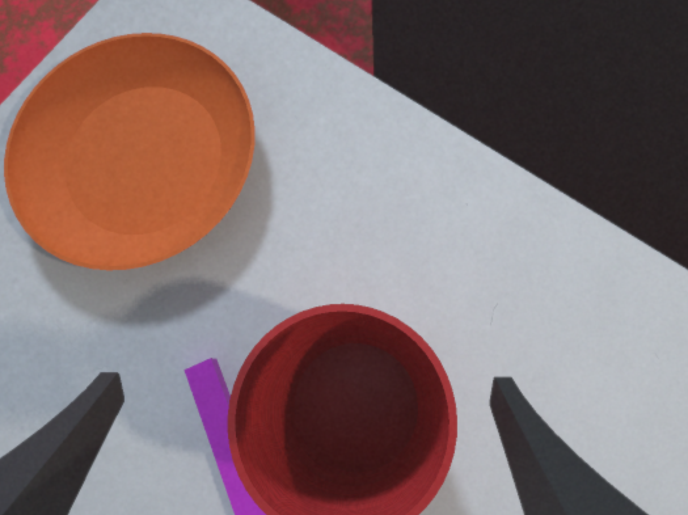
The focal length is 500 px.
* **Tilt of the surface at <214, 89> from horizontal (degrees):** 33 degrees
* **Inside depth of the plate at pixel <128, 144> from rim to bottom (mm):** 22mm
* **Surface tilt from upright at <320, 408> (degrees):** 90 degrees
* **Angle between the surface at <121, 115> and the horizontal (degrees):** 0 degrees
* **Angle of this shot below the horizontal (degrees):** 75 degrees
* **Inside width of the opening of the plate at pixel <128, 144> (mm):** 175mm
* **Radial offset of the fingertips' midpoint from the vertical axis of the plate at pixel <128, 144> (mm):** 224mm
